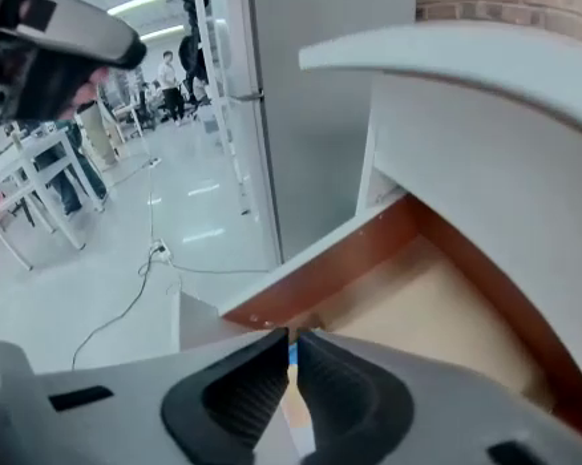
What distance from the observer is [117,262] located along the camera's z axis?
125.0 centimetres

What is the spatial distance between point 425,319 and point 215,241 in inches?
50.04

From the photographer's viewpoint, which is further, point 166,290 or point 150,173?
point 150,173

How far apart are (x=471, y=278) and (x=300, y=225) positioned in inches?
23.11

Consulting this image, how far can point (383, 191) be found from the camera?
0.202 metres

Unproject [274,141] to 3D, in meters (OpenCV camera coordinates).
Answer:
(-0.045, -0.244, 0.506)

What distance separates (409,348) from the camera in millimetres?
198

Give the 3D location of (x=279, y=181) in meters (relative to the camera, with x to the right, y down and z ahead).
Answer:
(-0.034, -0.156, 0.594)

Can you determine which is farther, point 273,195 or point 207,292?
point 207,292

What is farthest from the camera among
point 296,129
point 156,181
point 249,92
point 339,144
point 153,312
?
point 156,181

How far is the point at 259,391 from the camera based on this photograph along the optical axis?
7.9 cm

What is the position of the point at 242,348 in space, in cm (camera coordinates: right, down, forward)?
(-2.2, 5.3, 8.3)

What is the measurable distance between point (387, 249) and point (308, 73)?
0.456 metres

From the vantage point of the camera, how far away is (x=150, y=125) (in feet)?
9.882

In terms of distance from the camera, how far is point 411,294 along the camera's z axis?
225 mm

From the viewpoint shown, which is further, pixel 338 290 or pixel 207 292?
pixel 207 292

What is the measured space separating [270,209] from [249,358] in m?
0.590

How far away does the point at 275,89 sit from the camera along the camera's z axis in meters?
0.417

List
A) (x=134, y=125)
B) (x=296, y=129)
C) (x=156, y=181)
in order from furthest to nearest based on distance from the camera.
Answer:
1. (x=134, y=125)
2. (x=156, y=181)
3. (x=296, y=129)

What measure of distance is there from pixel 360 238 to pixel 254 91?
411 mm

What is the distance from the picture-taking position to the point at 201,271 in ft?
3.793

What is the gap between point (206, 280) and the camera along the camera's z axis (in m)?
1.114

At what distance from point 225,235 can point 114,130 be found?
3481mm
